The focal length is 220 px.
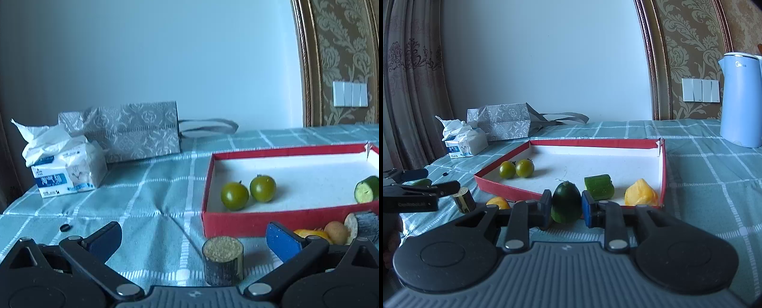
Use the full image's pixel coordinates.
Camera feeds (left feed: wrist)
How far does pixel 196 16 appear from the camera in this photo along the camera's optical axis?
66.9 cm

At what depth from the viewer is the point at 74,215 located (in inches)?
11.71

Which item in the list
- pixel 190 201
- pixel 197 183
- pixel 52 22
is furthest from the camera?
pixel 52 22

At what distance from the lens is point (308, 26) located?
578 millimetres

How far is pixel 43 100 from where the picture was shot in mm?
760

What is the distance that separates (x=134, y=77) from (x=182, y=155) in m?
0.412

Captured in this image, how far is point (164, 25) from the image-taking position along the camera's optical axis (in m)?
0.682

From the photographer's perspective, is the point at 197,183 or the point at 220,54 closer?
the point at 197,183

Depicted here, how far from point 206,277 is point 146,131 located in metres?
0.379

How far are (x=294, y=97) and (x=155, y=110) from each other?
0.507 metres

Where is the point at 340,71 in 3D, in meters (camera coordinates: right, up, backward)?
(0.526, 0.302, -0.623)

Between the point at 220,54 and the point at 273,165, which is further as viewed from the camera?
the point at 220,54

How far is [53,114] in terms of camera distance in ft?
2.550

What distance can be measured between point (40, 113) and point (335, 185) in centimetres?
99.4

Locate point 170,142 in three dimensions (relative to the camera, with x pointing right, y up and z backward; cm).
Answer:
(-4.1, 2.5, -48.8)

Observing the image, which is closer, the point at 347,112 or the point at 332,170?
the point at 332,170

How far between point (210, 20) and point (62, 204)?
69.8cm

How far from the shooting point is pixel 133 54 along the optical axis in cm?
71.6

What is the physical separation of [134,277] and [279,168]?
0.288 meters

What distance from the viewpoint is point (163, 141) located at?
1.605 ft

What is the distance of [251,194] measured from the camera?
0.895 feet

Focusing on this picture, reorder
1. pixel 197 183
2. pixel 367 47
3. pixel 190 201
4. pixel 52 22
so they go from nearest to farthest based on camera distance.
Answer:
pixel 190 201
pixel 197 183
pixel 367 47
pixel 52 22

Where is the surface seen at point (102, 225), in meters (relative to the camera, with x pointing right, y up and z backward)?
(-0.116, -0.091, -0.269)
